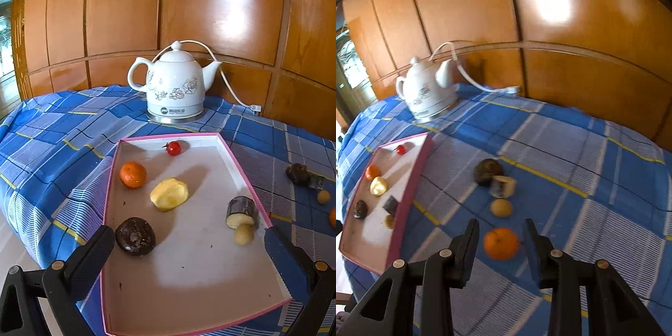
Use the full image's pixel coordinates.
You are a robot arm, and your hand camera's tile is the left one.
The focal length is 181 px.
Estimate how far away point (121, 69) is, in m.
0.593
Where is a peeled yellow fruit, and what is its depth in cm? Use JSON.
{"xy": [169, 194], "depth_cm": 23.0}
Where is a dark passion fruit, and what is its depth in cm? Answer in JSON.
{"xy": [135, 236], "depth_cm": 17.7}
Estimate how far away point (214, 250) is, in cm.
19.5
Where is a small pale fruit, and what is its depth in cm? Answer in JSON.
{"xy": [244, 235], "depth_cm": 19.0}
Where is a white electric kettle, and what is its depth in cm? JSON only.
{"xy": [175, 86], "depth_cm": 36.6}
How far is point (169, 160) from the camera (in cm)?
31.3
